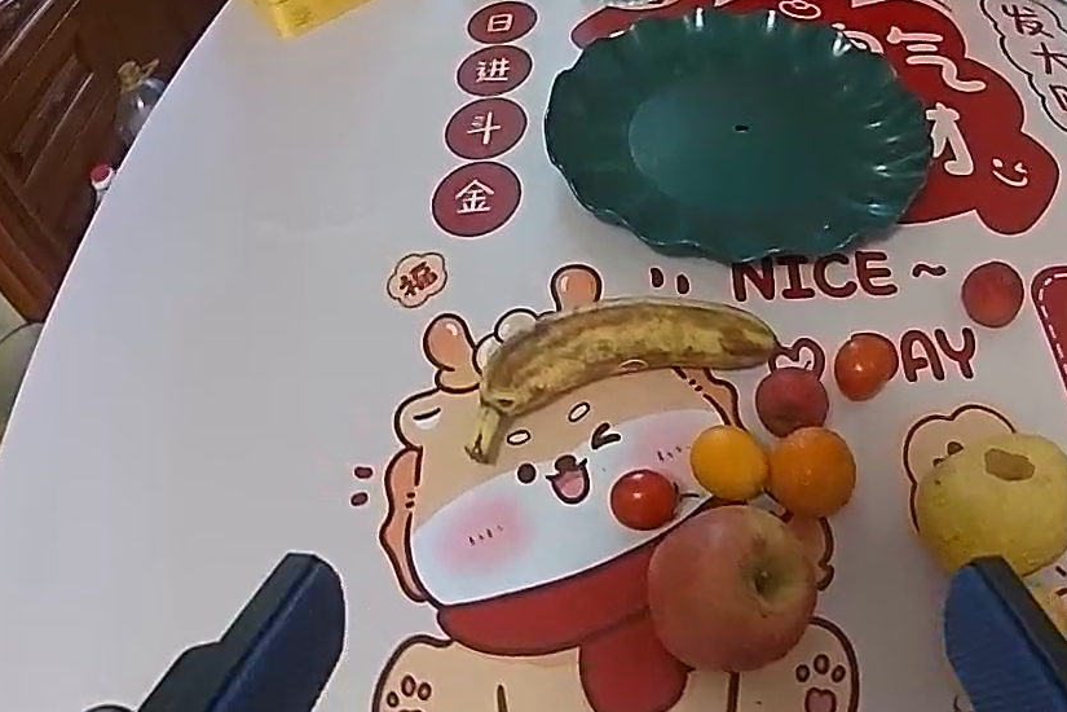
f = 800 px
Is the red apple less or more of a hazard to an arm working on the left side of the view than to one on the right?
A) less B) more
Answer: A) less
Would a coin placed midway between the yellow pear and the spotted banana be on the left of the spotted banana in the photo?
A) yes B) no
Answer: B) no
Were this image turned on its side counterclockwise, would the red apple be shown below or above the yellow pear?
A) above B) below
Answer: B) below
